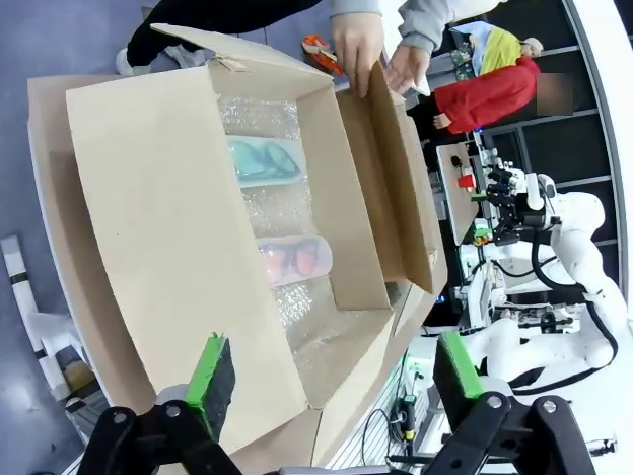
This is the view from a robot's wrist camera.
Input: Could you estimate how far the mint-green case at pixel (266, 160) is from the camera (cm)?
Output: 47.9cm from the camera.
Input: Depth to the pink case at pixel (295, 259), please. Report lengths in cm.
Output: It's roughly 51.5cm from the lens.
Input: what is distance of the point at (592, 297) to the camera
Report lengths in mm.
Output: Roughly 730mm.
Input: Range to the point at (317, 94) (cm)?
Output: Roughly 51.9cm from the viewpoint.
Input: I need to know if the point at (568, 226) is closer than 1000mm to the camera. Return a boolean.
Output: True
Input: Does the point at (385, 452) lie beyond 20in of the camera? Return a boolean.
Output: True
